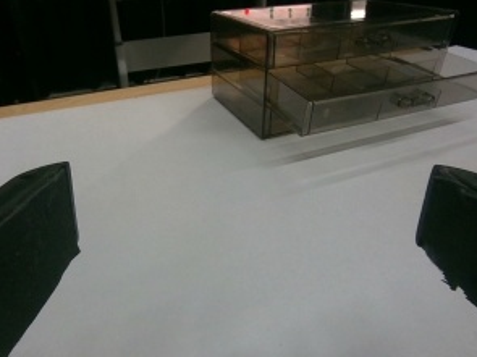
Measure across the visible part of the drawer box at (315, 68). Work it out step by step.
True span ≈ 27.4 cm
Endpoints: (213, 76), (453, 58)
Span in pixels = √((453 − 213)² + (76 − 58)²) = 241 px
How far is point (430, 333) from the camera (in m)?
0.180
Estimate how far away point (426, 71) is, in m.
0.401
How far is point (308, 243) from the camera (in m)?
0.237
